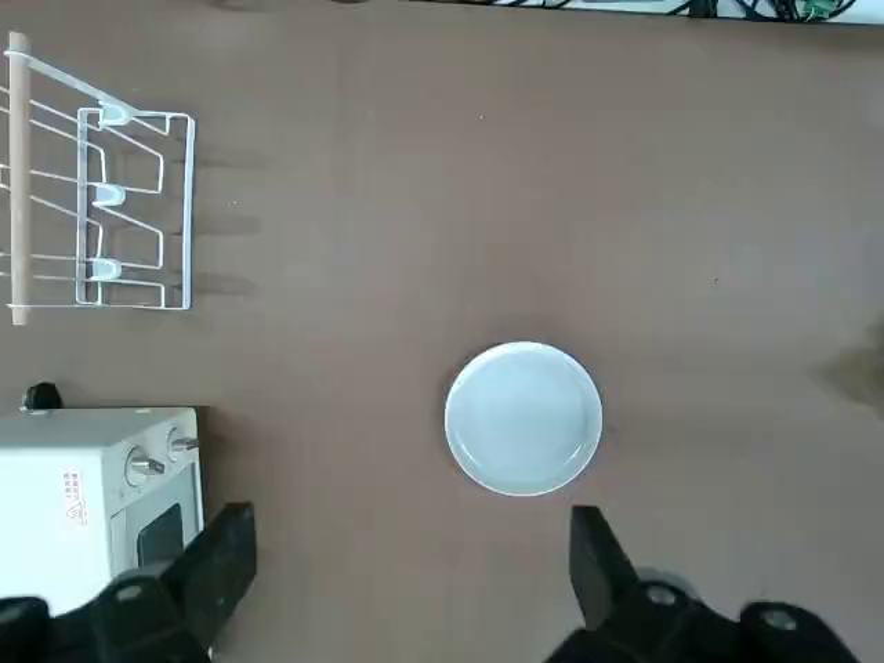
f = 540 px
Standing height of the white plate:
15 millimetres
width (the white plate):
185 millimetres
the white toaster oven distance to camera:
460 millimetres
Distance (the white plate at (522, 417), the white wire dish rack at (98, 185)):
501 millimetres
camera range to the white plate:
646 millimetres
